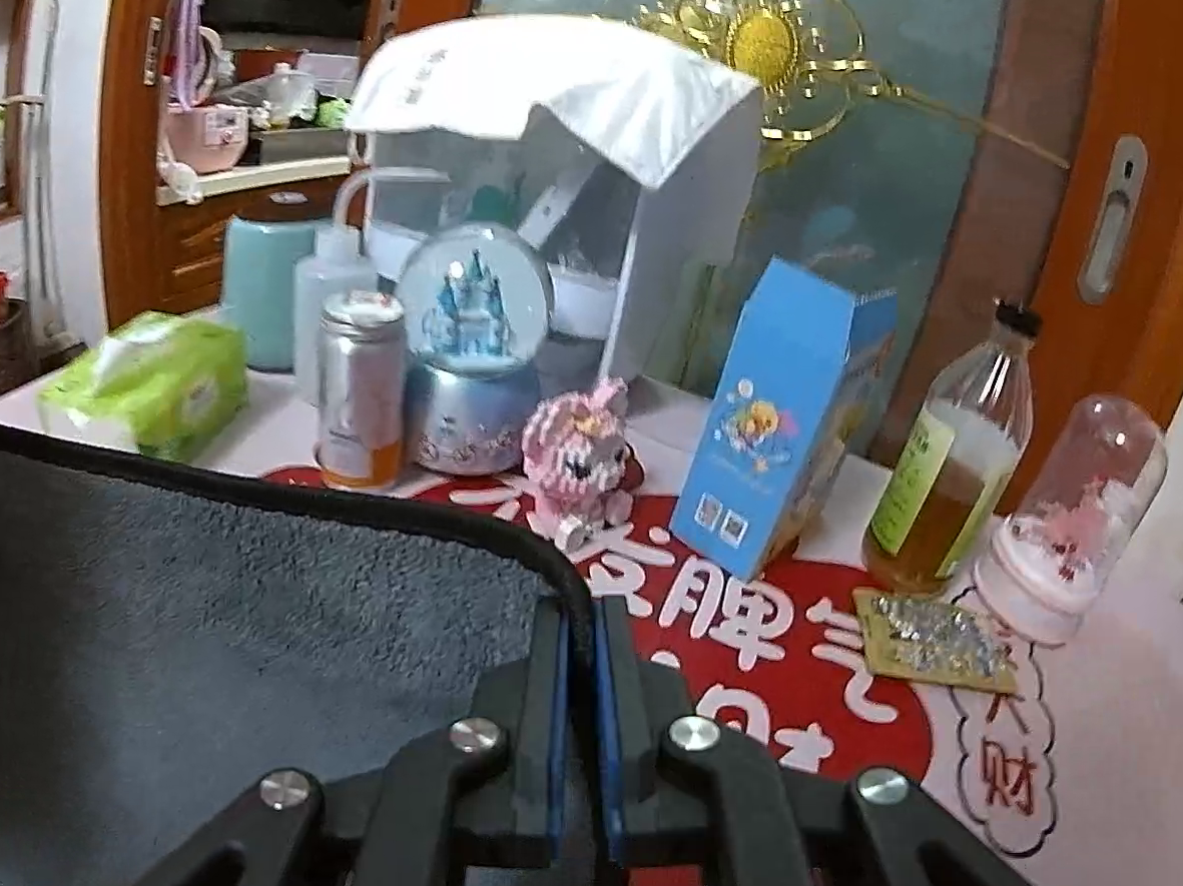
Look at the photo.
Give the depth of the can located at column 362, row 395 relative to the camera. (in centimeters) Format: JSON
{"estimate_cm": 32.3}

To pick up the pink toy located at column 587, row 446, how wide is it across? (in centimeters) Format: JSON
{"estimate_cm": 6.5}

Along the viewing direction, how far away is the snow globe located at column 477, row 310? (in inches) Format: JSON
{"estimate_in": 14.2}

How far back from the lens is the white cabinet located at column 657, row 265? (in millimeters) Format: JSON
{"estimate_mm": 440}

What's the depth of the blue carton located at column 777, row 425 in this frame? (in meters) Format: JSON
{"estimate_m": 0.307}

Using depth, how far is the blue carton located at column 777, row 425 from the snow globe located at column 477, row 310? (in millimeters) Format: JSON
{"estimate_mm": 188}

